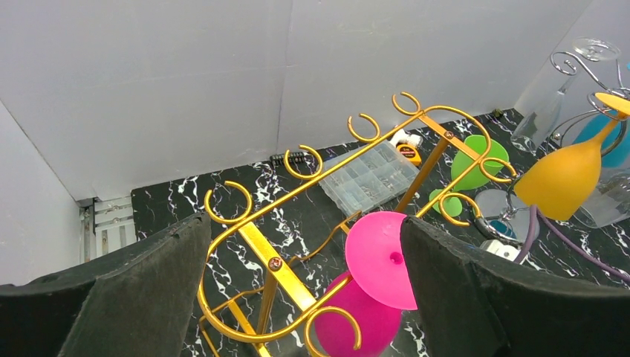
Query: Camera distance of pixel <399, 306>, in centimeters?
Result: 20.3cm.
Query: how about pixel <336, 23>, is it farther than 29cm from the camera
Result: Yes.
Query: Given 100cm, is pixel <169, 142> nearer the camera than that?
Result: Yes.
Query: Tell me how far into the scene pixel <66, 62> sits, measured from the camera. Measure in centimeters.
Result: 43.2cm.
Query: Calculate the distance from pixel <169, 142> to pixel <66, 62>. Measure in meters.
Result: 0.197m.
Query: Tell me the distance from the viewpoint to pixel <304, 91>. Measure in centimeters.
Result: 62.9cm.
